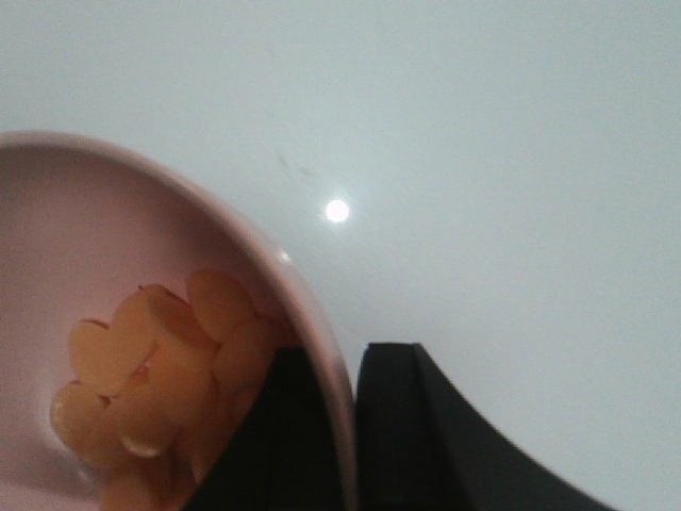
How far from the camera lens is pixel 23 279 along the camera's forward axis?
0.146 m

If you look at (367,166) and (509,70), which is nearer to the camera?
(367,166)

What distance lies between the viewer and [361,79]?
0.401m

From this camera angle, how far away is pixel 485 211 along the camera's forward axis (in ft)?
1.124

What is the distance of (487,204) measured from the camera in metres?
0.345

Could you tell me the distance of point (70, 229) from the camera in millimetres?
140

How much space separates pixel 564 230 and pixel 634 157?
77 millimetres

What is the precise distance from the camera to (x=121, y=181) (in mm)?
131

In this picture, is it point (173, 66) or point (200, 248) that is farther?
point (173, 66)

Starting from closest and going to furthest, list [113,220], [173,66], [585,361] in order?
[113,220] < [585,361] < [173,66]

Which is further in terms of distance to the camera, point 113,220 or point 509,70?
point 509,70

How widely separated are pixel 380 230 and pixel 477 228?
6.2 centimetres

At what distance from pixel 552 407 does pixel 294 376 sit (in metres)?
0.230

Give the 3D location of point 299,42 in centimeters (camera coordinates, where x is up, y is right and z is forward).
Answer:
(16.1, -3.0, 42.3)

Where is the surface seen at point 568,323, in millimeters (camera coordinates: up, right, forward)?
(-46, 134, 305)

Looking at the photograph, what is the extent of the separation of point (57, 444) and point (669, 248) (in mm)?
335

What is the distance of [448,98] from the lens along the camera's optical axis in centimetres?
38.7

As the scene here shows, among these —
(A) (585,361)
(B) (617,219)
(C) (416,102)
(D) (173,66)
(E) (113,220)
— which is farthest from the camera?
(D) (173,66)

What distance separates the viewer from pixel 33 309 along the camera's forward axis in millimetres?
151

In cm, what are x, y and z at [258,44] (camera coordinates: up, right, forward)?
(16.0, -6.4, 42.5)

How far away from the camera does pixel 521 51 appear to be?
0.402m

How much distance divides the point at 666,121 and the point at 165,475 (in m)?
0.380
